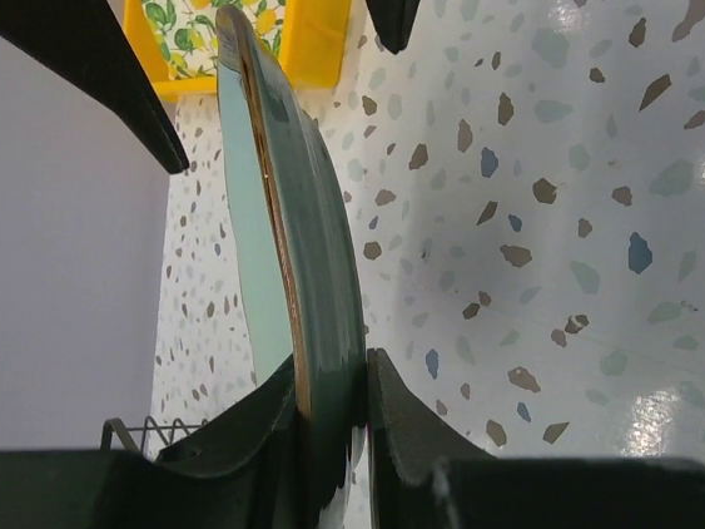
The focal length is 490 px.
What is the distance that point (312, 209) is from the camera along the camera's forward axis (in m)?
0.11

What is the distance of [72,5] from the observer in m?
0.09

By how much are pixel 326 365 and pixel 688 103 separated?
0.22m

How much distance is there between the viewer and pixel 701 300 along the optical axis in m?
0.21

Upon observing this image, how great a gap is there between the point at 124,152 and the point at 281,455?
659 mm

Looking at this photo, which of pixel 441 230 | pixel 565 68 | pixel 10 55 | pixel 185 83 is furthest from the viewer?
pixel 10 55

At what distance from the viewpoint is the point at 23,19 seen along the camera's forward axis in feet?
0.29

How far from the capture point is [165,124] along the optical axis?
12.3 centimetres

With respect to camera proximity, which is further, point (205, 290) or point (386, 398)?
point (205, 290)

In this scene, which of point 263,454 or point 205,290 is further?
point 205,290

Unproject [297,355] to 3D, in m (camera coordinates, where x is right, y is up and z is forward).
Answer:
(-0.011, -0.018, 0.098)

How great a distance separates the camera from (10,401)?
0.62m

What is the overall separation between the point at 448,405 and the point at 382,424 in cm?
24.8

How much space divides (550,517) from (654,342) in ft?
0.78

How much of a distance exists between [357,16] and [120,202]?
42.2cm

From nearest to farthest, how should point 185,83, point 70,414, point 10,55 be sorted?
point 185,83, point 10,55, point 70,414

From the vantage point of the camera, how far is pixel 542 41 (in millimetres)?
272

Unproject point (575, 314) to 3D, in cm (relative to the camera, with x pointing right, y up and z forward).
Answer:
(12.0, -2.7, 25.6)

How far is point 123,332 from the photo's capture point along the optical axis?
0.69 meters

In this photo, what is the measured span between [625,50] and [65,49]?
9.80 inches

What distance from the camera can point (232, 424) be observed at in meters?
0.09

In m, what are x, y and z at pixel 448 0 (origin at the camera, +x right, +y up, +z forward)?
(0.064, 0.174, 0.321)

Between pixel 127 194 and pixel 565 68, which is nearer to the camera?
pixel 565 68
